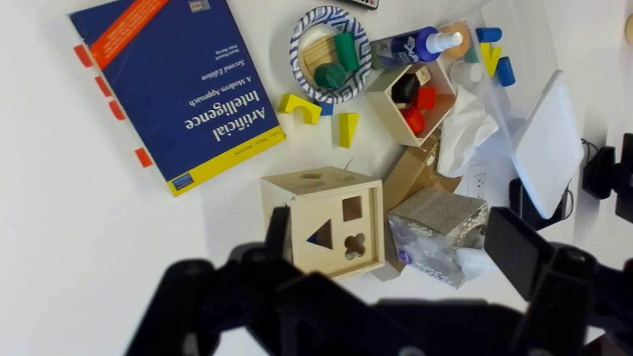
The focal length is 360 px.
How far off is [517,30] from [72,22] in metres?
0.869

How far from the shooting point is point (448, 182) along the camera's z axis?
751 millimetres

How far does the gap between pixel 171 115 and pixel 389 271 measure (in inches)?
19.39

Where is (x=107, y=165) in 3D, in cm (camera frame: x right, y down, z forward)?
(-28.3, -1.8, 48.5)

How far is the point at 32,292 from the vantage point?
46.9 cm

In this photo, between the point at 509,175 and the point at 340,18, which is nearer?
the point at 340,18

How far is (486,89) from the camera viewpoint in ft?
2.685

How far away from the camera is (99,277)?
1.650 feet

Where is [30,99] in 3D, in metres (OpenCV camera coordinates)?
(-0.344, -0.095, 0.433)

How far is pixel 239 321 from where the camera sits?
0.117m

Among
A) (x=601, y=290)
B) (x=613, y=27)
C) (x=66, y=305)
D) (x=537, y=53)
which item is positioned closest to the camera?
(x=601, y=290)

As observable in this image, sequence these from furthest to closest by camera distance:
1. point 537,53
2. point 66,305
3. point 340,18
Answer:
1. point 537,53
2. point 340,18
3. point 66,305

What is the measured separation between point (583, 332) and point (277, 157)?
0.548 meters

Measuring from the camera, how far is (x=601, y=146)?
3.668 feet

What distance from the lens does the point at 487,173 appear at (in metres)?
0.890

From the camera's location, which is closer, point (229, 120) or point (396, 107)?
point (229, 120)

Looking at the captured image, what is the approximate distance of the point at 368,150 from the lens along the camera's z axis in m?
0.694

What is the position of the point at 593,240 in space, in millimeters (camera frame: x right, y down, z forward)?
(902, 202, 1197)

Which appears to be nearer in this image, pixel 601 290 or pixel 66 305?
pixel 601 290

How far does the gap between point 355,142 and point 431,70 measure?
7.83 inches

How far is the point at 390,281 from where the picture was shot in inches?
30.88

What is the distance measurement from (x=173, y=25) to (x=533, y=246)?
475 mm

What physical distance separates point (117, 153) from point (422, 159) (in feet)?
1.702
